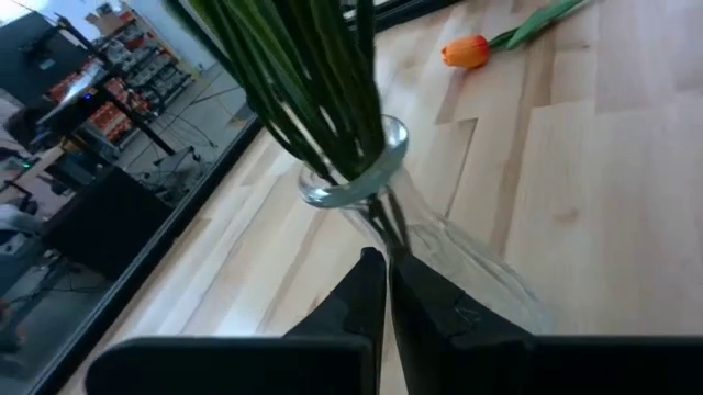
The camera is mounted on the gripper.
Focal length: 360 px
> Would you need to add to the orange bud's x-coordinate to reach the centre's x?
no
> Does the orange bud fall short of being as far from the camera as the vase?
no
> If pixel size alone were used to judge real size, would that method overestimate or underestimate the vase relative to the orange bud?
overestimate
> If this photo were flipped left to right, which half would the vase appear in, right or left?
left
